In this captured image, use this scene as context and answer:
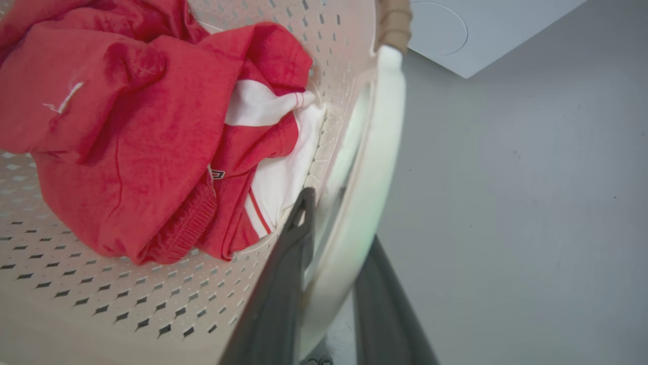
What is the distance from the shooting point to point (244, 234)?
222 mm

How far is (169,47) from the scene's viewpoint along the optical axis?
0.19 m

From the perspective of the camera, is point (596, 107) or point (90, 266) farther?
point (596, 107)

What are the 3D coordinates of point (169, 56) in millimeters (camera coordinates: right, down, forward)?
(-115, -94, 187)

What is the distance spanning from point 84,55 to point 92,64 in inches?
0.48

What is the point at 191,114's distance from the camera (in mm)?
186

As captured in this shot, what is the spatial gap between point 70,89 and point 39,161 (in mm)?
63

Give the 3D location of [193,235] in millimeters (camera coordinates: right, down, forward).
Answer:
(-100, 43, 194)

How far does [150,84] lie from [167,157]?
0.193ft

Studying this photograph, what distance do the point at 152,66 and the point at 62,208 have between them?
0.12 meters

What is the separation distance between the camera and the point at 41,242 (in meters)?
0.17

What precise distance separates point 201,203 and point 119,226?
0.181 ft

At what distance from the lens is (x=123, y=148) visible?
0.18m

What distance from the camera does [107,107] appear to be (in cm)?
16.8

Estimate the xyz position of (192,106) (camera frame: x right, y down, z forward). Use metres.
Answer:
(-0.097, -0.055, 0.186)

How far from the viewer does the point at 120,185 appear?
0.18 m

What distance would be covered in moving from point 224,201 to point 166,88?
0.318ft

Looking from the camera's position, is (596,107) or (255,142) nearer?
(255,142)

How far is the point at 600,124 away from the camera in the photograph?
471 mm

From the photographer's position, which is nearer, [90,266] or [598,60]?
[90,266]

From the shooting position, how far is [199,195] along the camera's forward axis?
191mm
